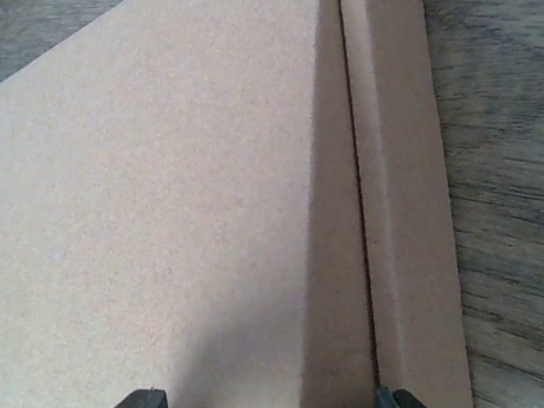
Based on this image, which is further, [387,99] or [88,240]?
[88,240]

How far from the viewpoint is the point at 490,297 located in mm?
119

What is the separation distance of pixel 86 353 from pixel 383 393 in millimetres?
66

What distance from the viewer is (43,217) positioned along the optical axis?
0.15 meters

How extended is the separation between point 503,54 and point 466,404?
0.07m

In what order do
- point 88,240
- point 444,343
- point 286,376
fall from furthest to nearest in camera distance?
point 88,240 > point 444,343 > point 286,376

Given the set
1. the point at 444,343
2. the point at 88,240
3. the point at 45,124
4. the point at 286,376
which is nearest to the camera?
the point at 286,376

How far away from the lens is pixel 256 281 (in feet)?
0.30

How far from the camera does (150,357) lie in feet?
0.34

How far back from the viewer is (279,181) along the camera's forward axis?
9.4cm

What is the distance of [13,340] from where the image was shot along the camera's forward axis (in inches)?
5.50

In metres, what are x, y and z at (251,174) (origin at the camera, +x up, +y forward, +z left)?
(0.005, 0.098, 0.004)

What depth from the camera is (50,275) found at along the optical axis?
13.6 centimetres

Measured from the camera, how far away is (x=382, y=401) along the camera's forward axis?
0.08 metres

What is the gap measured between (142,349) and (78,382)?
0.02m

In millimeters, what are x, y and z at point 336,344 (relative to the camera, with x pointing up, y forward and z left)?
(-23, 86, -10)

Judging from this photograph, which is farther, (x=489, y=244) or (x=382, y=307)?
(x=489, y=244)

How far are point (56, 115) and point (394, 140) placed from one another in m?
0.10

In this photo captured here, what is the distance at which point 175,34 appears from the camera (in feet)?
0.42

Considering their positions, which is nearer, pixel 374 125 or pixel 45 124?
pixel 374 125

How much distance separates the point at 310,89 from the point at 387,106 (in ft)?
0.05

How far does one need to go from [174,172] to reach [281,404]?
0.05 m

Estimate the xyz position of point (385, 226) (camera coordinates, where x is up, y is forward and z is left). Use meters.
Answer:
(-0.004, 0.094, -0.020)
